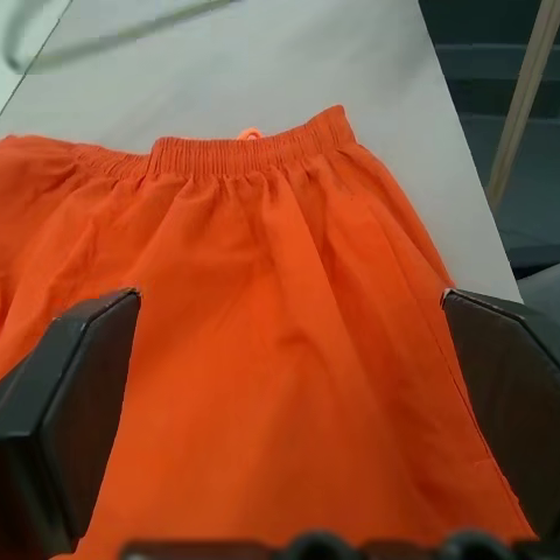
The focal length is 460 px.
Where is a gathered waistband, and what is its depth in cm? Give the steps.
Location: (327, 131)
Edges: (96, 168), (351, 129)
Apparent size = sqrt((351 - 96)^2 + (168 - 129)^2) = 258 px
True size ≈ 15.6 cm
Depth = focal length * true size / apparent size = 460 * 15.6 / 258 = 27.8 cm
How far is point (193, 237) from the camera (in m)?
0.234
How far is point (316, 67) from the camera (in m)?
0.356
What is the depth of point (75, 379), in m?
0.067
